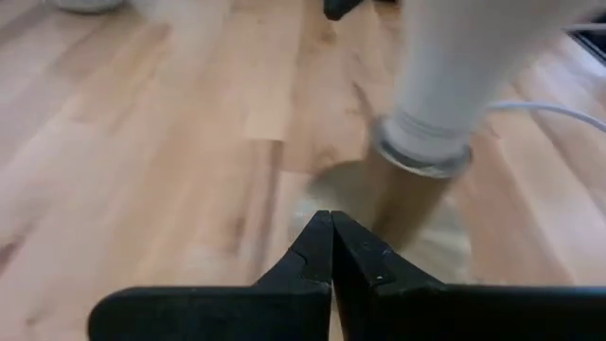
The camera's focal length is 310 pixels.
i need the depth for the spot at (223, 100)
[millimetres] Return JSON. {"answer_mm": 268}
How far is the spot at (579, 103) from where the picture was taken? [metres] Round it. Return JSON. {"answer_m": 0.31}
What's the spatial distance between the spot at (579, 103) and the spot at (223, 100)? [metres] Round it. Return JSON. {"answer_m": 0.35}
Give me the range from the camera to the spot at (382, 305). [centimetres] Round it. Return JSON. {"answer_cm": 6}
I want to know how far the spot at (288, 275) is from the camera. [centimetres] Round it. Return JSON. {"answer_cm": 6}
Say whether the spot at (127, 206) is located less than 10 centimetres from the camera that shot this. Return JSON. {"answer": false}
